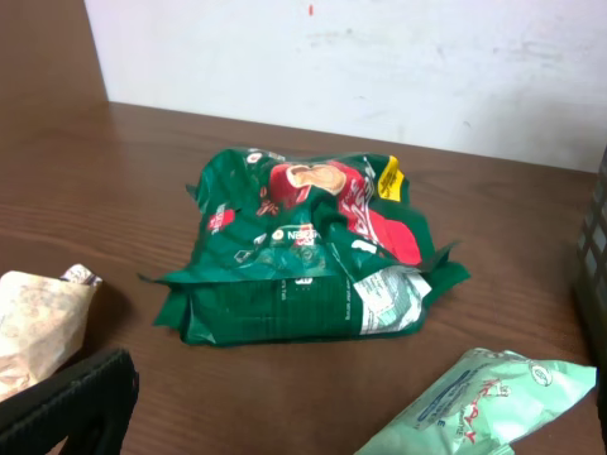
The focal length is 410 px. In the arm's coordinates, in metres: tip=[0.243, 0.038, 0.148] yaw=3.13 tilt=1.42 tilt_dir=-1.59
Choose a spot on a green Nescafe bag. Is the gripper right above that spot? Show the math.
Green Nescafe bag: pixel (319, 266)
Going straight down, the gripper lands: below the image
Gap right in the image ≈ -0.004 m
Gap up in the image ≈ 0.153 m
Image right, in the arm's axes = (cos(yaw), sin(yaw)) = (cos(3.13), sin(3.13)) = (-1.000, 0.012)
Image up, in the arm's axes = (-sin(yaw), cos(yaw)) = (-0.012, -1.000)
Move = gap right × image right + gap up × image up = -0.004 × (-1.000, 0.012) + 0.153 × (-0.012, -1.000) = (0.002, -0.153) m
Target = tip + move = (0.243, 0.038) + (0.002, -0.153) = (0.245, -0.115) m
Distance to move = √(0.002² + (-0.153)²) = 0.153 m
Lined up (within 0.02 m)? 0.153 ≥ 0.02, so no
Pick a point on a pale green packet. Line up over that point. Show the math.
Pale green packet: pixel (501, 393)
Going straight down, the gripper lands: below the image
Gap right in the image ≈ 0.095 m
Gap up in the image ≈ 0.068 m
Image right, in the arm's axes = (cos(yaw), sin(yaw)) = (cos(3.13), sin(3.13)) = (-1.000, 0.012)
Image up, in the arm's axes = (-sin(yaw), cos(yaw)) = (-0.012, -1.000)
Move = gap right × image right + gap up × image up = 0.095 × (-1.000, 0.012) + 0.068 × (-0.012, -1.000) = (-0.096, -0.067) m
Target = tip + move = (0.243, 0.038) + (-0.096, -0.067) = (0.147, -0.029) m
Distance to move = √((-0.096)² + (-0.067)²) = 0.117 m
Lined up already (within 0.02 m)? 0.117 ≥ 0.02, so no
